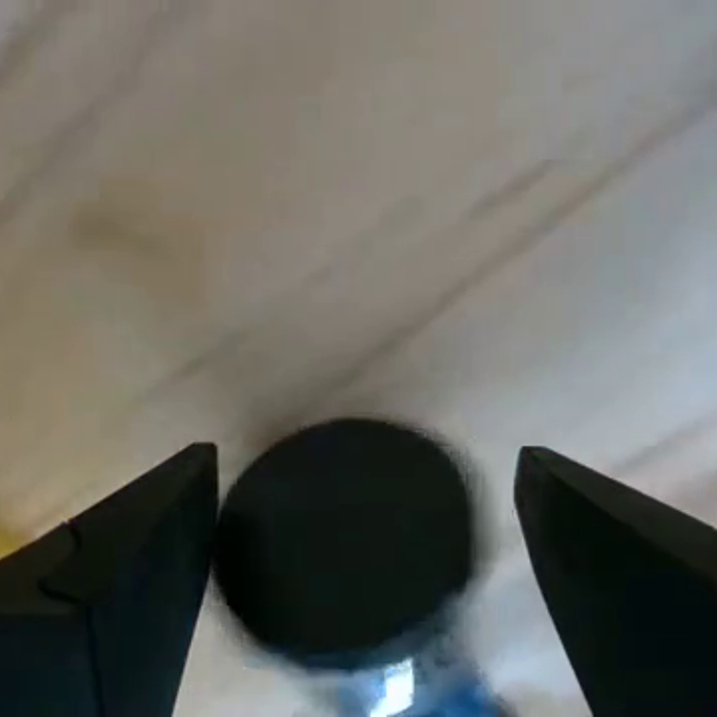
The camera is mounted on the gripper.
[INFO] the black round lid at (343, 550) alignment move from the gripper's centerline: 0.5 centimeters left and 0.7 centimeters down
